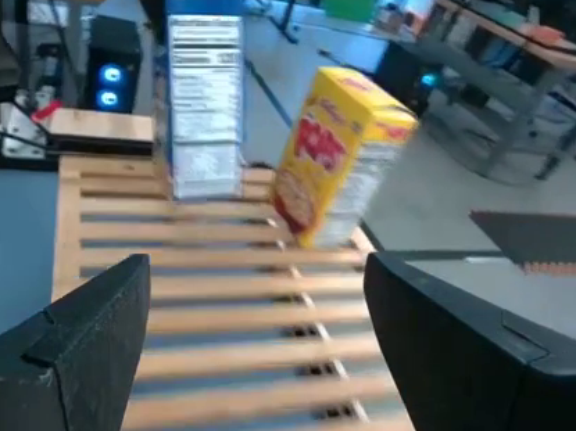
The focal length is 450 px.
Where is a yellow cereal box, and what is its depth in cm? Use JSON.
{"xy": [354, 129], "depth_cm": 30.3}
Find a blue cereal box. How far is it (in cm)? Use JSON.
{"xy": [199, 63], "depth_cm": 25.9}
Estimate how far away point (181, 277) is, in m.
0.32
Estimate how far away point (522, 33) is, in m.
2.70
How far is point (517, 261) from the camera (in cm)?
223.1
